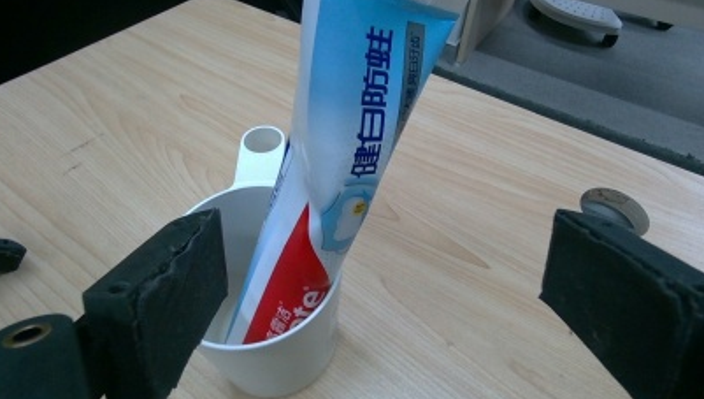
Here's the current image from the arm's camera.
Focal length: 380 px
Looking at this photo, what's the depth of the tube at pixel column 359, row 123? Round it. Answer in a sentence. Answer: The tube at pixel column 359, row 123 lies at roughly 12 cm from the camera.
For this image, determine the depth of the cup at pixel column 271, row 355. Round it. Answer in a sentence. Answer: The z-distance from the camera to the cup at pixel column 271, row 355 is 15 cm.
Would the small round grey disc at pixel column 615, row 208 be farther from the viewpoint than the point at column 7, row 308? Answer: Yes.
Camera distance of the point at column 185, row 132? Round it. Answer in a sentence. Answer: From the lens, the point at column 185, row 132 is about 34 cm away.
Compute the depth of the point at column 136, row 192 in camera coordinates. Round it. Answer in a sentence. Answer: Seen from the camera, the point at column 136, row 192 lies at a depth of 30 cm.
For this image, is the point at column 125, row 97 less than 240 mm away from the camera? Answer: No.
